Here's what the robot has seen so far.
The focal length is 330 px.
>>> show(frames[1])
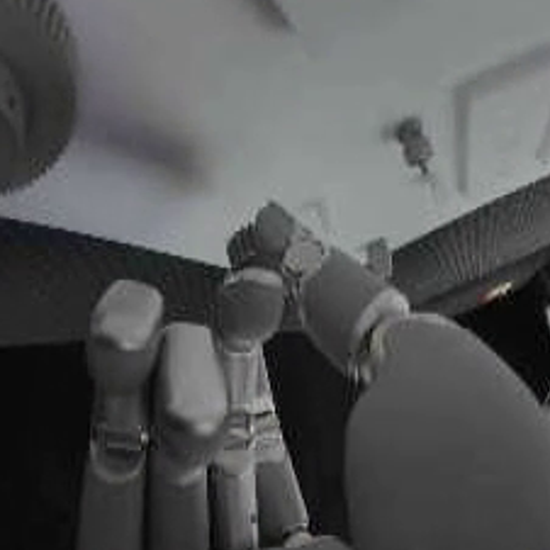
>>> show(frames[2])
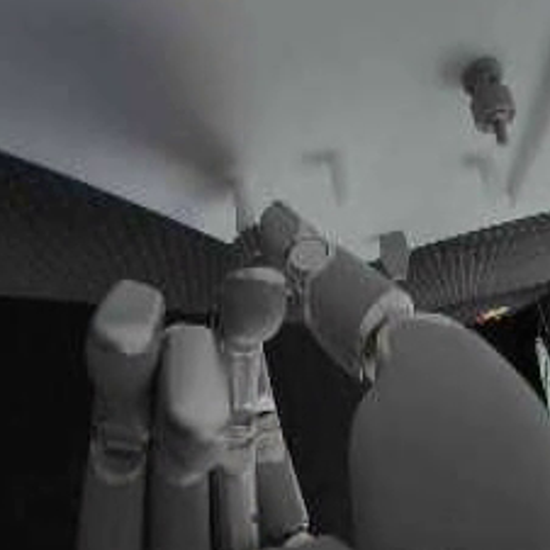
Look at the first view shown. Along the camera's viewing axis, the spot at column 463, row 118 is 14.0 centimetres out.
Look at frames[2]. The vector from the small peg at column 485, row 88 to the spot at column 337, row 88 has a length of 4.7 centimetres.
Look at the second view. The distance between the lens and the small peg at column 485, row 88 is 8.5 centimetres.
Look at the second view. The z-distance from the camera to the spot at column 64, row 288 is 20.3 centimetres.
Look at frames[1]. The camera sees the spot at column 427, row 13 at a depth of 9.0 centimetres.
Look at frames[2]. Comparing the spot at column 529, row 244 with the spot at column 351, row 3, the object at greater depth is the spot at column 529, row 244.
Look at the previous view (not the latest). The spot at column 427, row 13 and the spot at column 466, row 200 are 18.3 centimetres apart.
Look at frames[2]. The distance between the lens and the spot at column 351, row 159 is 13.4 centimetres.
